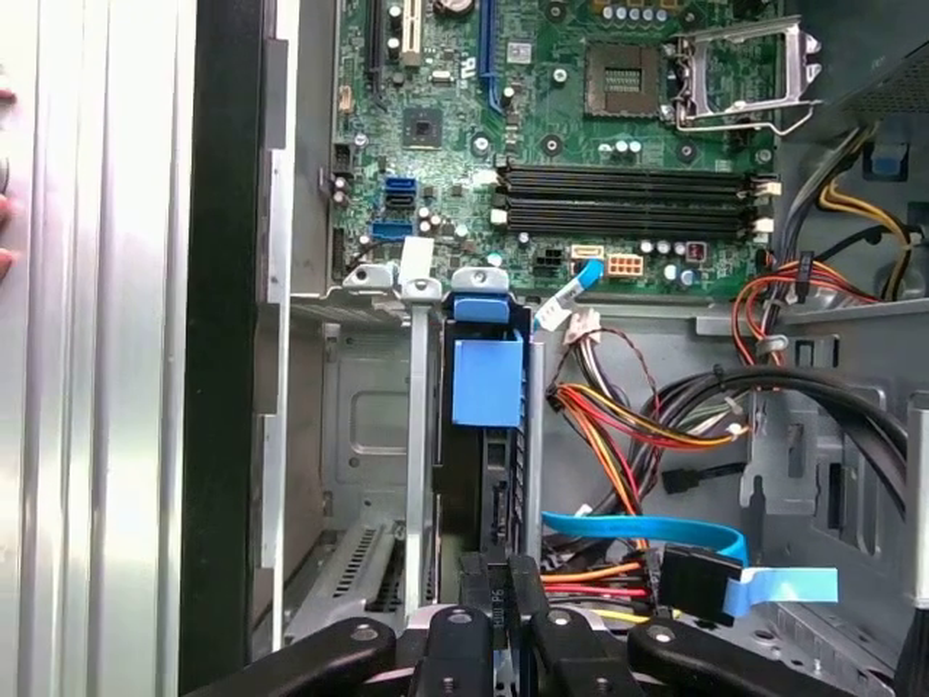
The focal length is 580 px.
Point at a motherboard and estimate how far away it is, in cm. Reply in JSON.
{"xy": [508, 134], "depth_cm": 31.5}
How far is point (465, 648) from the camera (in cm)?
9.8
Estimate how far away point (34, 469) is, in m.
0.330
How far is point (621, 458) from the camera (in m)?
0.262
